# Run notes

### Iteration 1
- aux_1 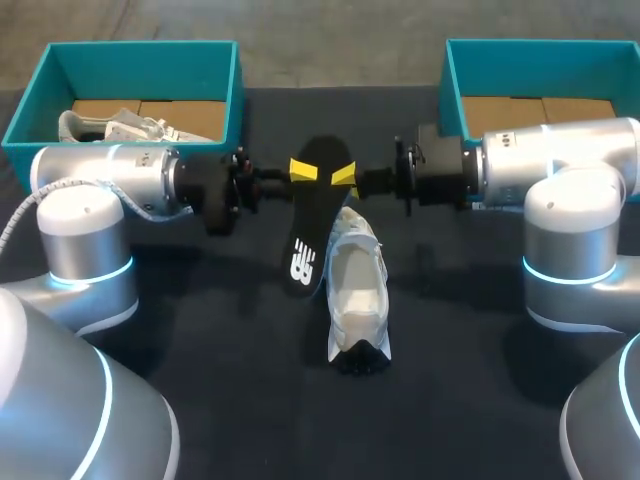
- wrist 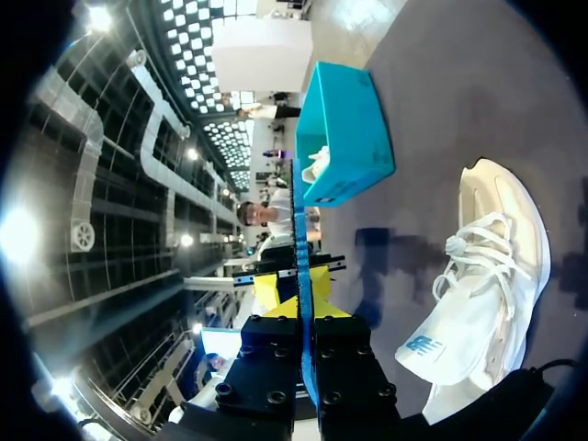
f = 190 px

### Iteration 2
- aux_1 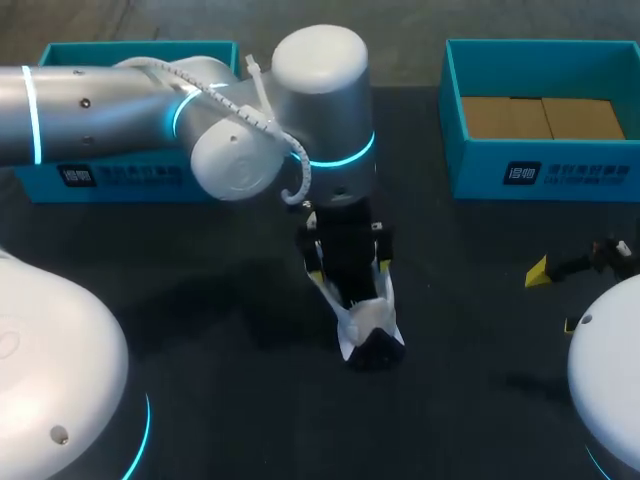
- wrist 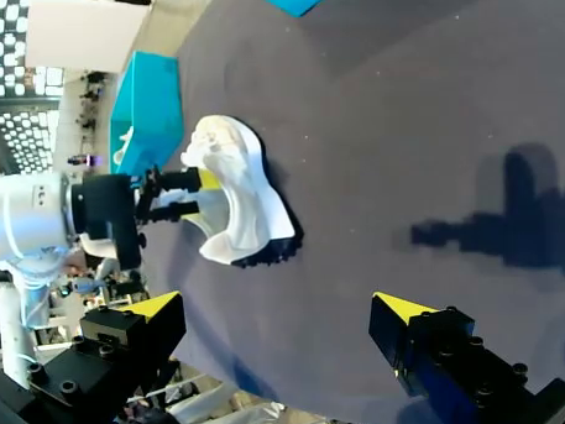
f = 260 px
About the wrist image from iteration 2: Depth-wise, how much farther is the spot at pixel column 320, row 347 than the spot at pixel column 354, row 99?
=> Along the optical axis, the spot at pixel column 320, row 347 lies beyond the spot at pixel column 354, row 99 by 6.4cm.
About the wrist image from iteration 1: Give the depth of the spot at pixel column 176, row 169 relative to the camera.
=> The depth of the spot at pixel column 176, row 169 is 535.9cm.
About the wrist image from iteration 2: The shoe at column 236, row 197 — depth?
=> The depth at the shoe at column 236, row 197 is 33.6cm.
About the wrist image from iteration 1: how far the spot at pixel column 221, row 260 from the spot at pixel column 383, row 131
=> The spot at pixel column 221, row 260 and the spot at pixel column 383, row 131 are 793.8cm apart.
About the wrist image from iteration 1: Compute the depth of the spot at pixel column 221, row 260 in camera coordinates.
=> Relative to the camera, the spot at pixel column 221, row 260 sits at a depth of 723.2cm.
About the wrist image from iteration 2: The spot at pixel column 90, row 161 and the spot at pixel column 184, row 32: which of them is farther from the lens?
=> Of the spot at pixel column 90, row 161 and the spot at pixel column 184, row 32, the more remote from the camera is the spot at pixel column 90, row 161.
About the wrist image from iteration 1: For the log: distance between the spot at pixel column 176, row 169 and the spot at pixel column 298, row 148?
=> The vector from the spot at pixel column 176, row 169 to the spot at pixel column 298, row 148 has a length of 665.5cm.
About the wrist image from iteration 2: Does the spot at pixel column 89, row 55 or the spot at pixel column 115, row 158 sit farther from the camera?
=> Checking the spot at pixel column 89, row 55 against the spot at pixel column 115, row 158, the farther from the camera turns out to be the spot at pixel column 89, row 55.
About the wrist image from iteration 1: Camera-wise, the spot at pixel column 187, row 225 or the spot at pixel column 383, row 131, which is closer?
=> Measured from the camera, the closer of the spot at pixel column 187, row 225 and the spot at pixel column 383, row 131 is the spot at pixel column 383, row 131.
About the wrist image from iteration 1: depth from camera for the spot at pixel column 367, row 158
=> The depth of the spot at pixel column 367, row 158 is 32.8cm.
